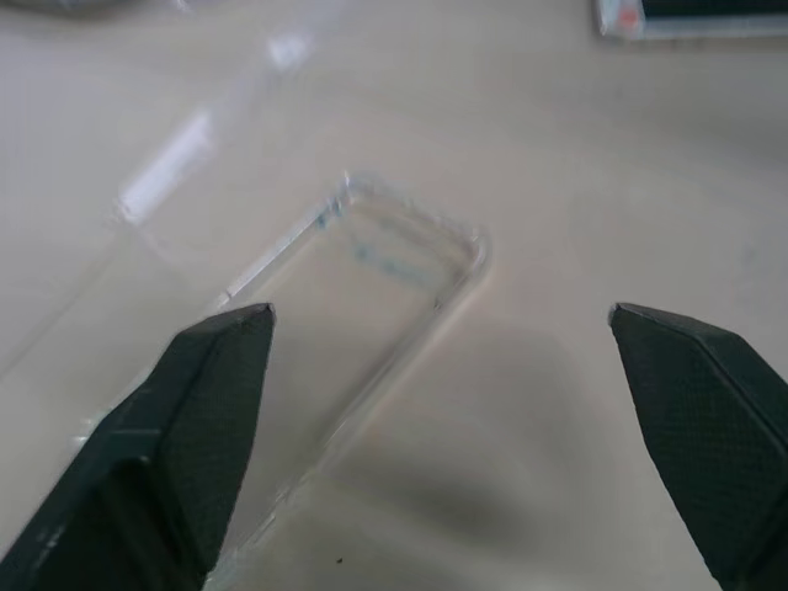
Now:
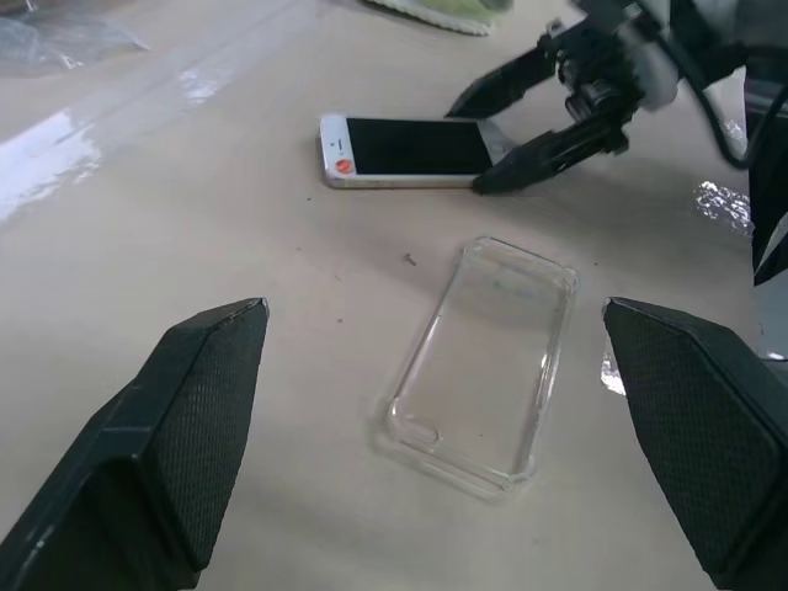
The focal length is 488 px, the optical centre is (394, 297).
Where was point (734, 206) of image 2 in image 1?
out of view
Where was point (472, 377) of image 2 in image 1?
out of view
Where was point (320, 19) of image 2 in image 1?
out of view
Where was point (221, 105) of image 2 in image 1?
out of view
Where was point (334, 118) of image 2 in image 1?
out of view
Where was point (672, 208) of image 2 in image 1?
out of view
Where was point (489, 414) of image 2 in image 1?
out of view
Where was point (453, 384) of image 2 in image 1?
out of view
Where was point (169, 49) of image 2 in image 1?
out of view
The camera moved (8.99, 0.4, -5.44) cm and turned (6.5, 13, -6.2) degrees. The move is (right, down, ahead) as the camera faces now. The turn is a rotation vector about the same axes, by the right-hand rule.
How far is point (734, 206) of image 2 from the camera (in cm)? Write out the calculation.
In image 1: out of view, so can't triangulate
Estimated depth ≈ 31.3 cm
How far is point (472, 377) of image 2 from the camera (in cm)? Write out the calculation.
In image 1: out of view, so can't triangulate
Estimated depth ≈ 20.6 cm
